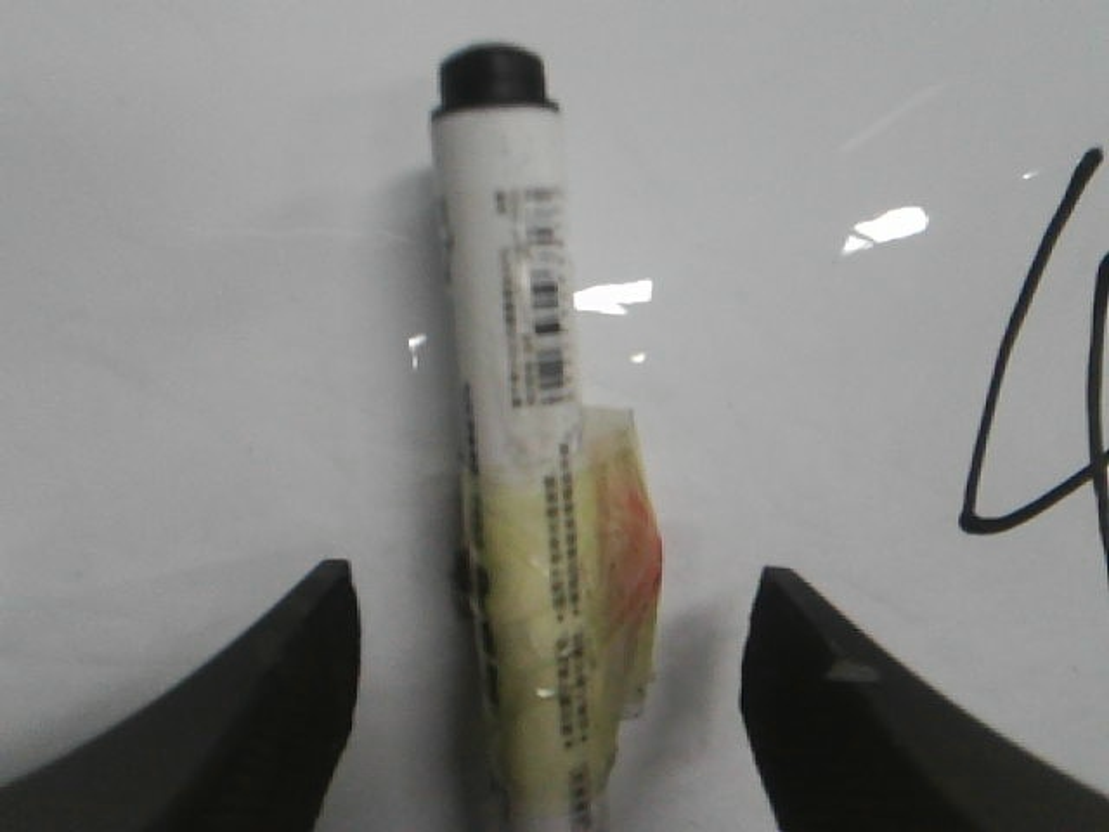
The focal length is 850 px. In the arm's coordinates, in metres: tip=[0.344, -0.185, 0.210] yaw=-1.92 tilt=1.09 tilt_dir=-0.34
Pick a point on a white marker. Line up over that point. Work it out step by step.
White marker: pixel (522, 312)
Going straight down, the gripper lands at: (552, 624)
Gap right in the picture ≈ -0.005 m
Gap up in the picture ≈ 0.020 m
Picture right, in the arm's axes = (cos(yaw), sin(yaw)) = (cos(-1.92), sin(-1.92)) = (-0.342, -0.940)
Picture up, in the arm's axes = (-sin(yaw), cos(yaw)) = (0.940, -0.342)
Move = gap right × picture right + gap up × picture up = -0.005 × (-0.342, -0.940) + 0.020 × (0.940, -0.342) = (0.021, -0.002) m
New position = tip + move = (0.344, -0.185) + (0.021, -0.002) = (0.365, -0.187) m
Distance to move = √(0.021² + (-0.002)²) = 0.021 m
Lined up already (within 0.02 m)? 0.021 ≥ 0.02, so no
